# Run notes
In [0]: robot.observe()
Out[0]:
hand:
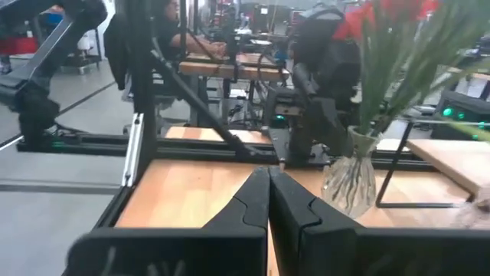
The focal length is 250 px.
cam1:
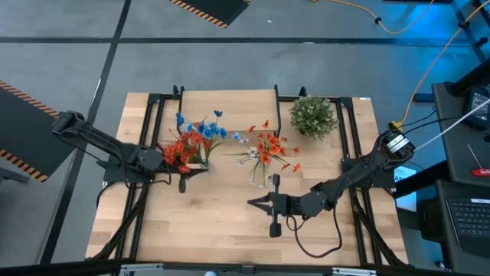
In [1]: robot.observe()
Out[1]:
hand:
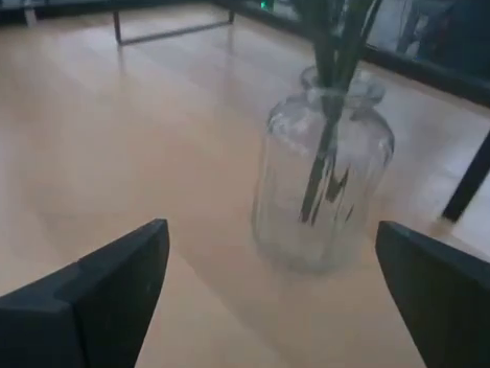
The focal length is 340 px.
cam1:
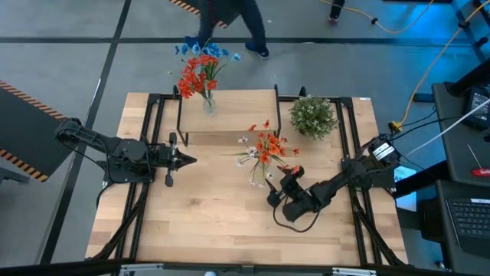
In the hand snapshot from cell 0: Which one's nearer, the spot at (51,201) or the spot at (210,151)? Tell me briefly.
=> The closer one is the spot at (210,151).
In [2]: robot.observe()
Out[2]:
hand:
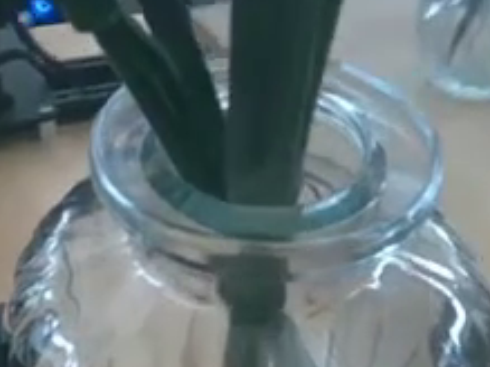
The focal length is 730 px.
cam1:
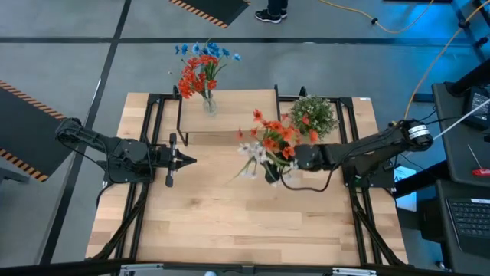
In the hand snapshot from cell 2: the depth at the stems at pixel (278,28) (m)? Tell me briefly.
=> About 0.066 meters.
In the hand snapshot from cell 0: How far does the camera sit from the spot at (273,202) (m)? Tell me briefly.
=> Depth: 0.086 meters.
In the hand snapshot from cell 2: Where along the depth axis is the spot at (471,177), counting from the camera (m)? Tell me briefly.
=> Approximately 0.286 meters.
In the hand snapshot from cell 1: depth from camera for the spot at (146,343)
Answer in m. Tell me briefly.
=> 0.151 meters.
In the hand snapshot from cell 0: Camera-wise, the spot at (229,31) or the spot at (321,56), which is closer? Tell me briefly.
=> It looks like the spot at (321,56) is nearer.
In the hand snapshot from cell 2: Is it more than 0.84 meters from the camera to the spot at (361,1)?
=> no
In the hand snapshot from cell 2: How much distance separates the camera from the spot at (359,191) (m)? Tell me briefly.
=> It's about 0.081 meters away.
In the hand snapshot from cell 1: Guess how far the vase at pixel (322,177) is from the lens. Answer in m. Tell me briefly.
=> Close to 0.150 meters.
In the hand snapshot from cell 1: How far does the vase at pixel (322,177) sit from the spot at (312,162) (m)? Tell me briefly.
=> It comes to 0.009 meters.
